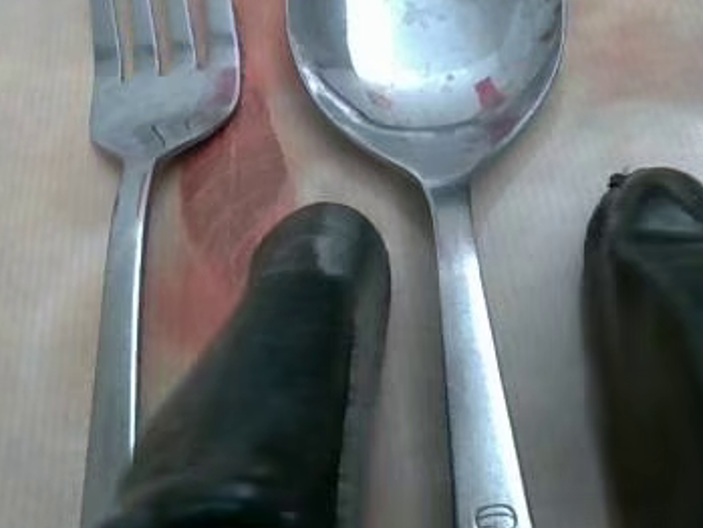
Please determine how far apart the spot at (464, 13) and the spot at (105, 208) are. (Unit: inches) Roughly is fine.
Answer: Around 2 in.
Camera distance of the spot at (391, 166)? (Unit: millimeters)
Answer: Around 114 mm.
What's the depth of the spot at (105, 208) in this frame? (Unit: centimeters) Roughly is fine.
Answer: Around 12 cm.
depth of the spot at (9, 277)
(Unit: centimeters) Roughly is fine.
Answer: Around 11 cm.
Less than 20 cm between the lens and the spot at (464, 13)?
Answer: Yes.
